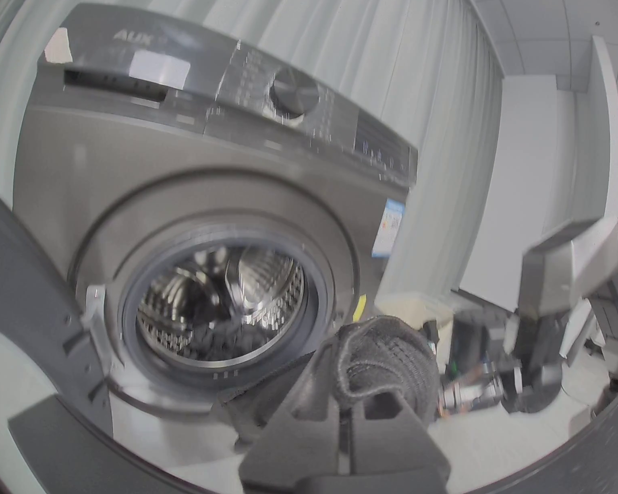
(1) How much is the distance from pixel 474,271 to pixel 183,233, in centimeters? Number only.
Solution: 266.6
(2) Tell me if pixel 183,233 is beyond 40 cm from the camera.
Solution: no
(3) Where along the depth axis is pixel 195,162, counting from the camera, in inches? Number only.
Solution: 7.8
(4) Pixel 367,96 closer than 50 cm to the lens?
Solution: no
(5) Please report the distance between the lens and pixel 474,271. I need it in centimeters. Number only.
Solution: 193.8
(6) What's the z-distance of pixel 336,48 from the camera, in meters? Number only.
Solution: 0.609
